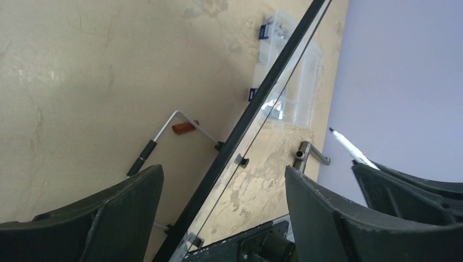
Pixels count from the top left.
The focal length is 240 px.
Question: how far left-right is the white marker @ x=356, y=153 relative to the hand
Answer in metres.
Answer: 0.136 to the right

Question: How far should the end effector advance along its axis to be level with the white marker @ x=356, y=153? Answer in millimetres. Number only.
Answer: 67

